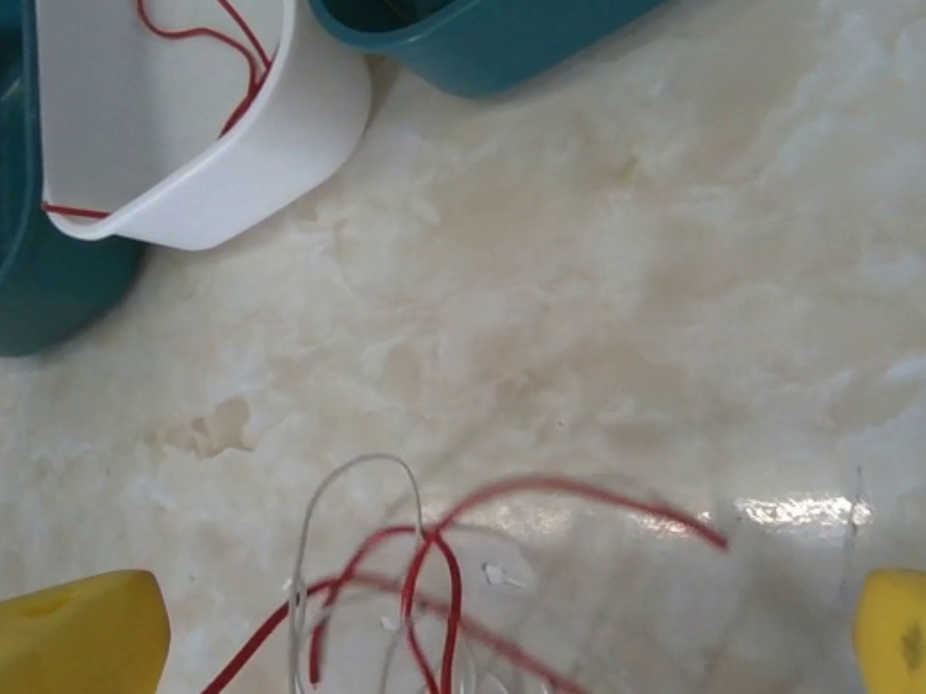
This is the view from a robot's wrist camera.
**Would the white bin at (140, 102) get closer to the centre if the camera's view shifted left?**
yes

**Once the photo is flipped left to right, which side of the frame holds the teal bin at (20, 284), right or left?**
right

**If this photo were mirrored left to right, would the white bin at (140, 102) end up on the right half?**
yes

**In standard image coordinates, is the x value of the teal bin at (20, 284) less than half the image width?**
yes

